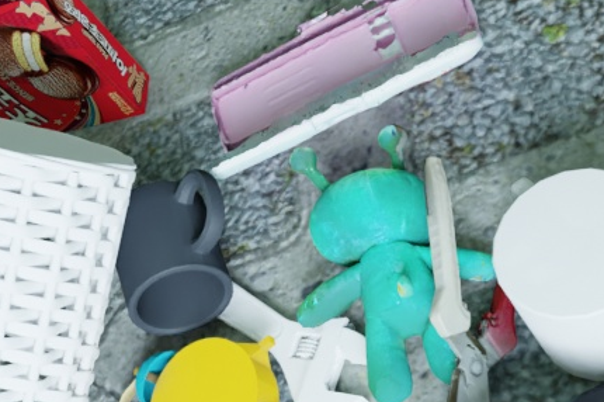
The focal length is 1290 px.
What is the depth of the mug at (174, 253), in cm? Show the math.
Endpoints: (187, 173), (186, 332)
Physical span: about 10.6 cm
Span in the image = sqrt((187 - 186)^2 + (332 - 173)^2) = 159 px
Distance = focal length * physical span / span in the image = 1290 * 10.6 / 159 = 86.0 cm
